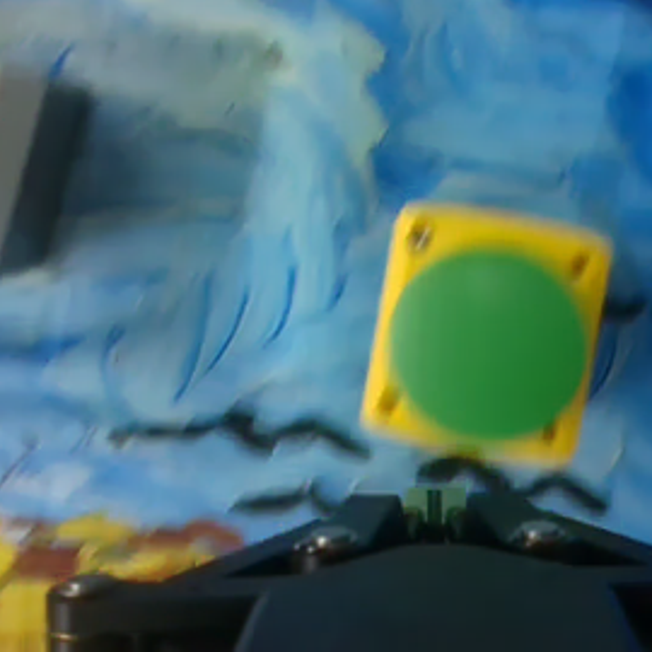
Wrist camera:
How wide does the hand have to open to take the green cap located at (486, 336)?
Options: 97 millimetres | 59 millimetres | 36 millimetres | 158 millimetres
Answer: 59 millimetres
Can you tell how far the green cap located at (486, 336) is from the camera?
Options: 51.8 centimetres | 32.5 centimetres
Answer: 32.5 centimetres
